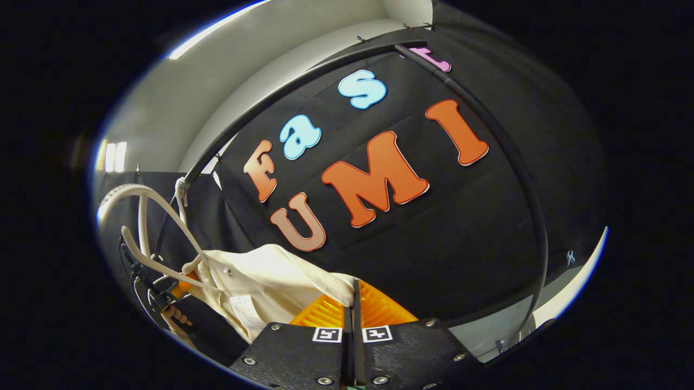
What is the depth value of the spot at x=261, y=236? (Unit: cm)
103.5 centimetres
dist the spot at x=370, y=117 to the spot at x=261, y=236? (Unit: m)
1.039 metres
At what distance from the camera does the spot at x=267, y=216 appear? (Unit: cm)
97.9 centimetres
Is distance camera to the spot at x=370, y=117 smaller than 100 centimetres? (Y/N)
Y
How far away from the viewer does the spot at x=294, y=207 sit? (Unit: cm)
89.3 centimetres
